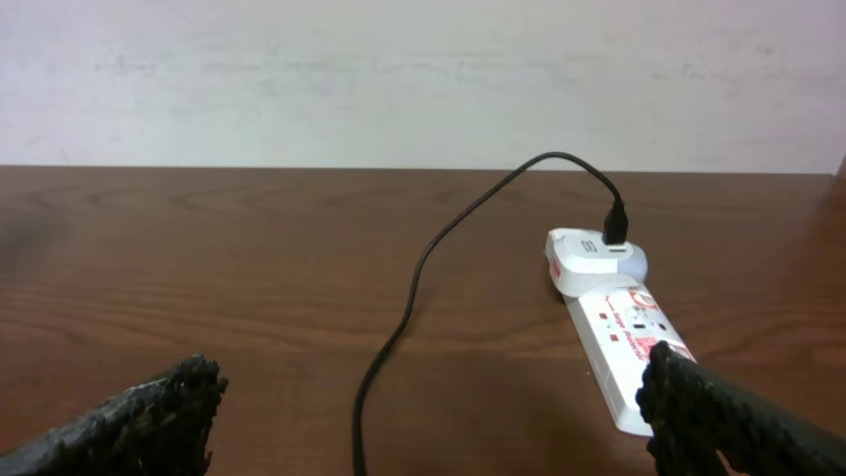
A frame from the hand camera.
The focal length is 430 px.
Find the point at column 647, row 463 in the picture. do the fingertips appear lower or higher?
higher

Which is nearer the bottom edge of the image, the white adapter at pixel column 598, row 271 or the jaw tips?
the jaw tips

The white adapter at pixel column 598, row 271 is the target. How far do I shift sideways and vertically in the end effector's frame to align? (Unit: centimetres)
right: 13 centimetres and down: 8 centimetres

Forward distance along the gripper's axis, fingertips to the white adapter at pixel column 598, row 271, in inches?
8 inches

